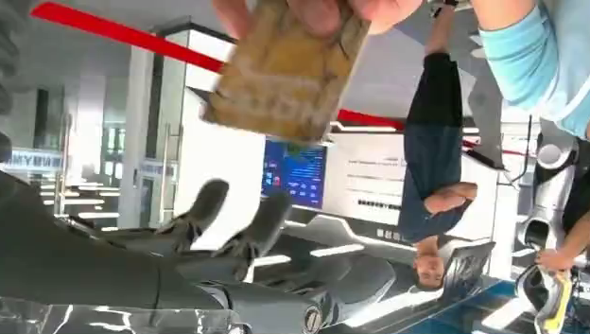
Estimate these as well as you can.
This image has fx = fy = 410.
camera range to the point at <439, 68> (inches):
89
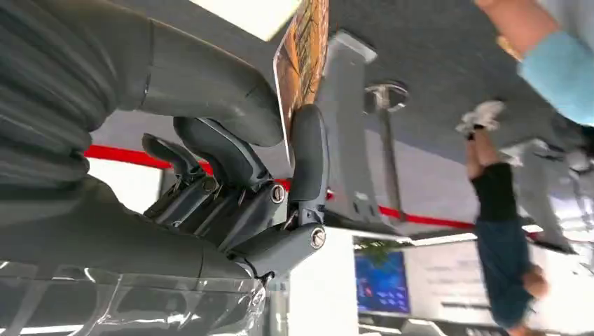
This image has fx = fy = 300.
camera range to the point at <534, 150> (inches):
106
